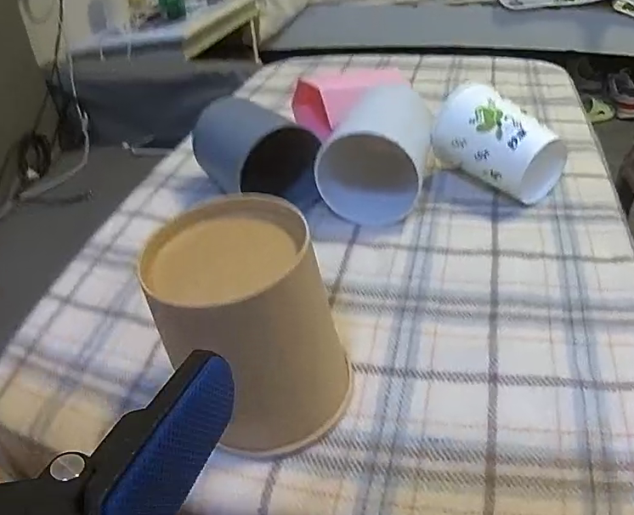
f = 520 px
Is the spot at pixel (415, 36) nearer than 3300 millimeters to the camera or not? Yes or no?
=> yes
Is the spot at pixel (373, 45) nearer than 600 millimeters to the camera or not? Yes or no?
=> no
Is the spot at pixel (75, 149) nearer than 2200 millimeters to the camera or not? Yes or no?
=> yes
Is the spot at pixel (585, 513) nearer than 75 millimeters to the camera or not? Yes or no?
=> no
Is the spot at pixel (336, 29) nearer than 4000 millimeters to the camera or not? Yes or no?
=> yes
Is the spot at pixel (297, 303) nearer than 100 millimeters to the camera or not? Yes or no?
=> no
